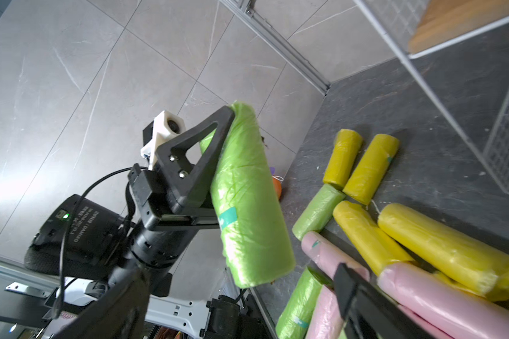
Compute the depth of the held green roll at [249, 194] in camera coordinates. Use millimetres.
Answer:
138 mm.
